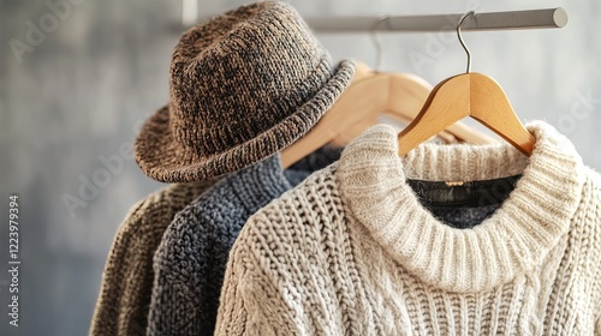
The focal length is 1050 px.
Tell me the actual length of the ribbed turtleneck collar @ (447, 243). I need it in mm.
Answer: Maybe 268 mm.
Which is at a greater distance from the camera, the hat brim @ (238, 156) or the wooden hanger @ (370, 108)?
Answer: The wooden hanger, it's more distant.
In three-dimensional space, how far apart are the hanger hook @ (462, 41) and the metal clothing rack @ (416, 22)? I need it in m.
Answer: I get 0.159 m.
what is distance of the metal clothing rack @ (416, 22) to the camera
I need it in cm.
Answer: Looks like 141.8 cm.
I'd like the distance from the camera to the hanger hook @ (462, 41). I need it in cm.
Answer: The camera is 127.0 cm from the hanger hook @ (462, 41).
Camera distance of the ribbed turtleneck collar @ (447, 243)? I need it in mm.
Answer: Looks like 1219 mm.
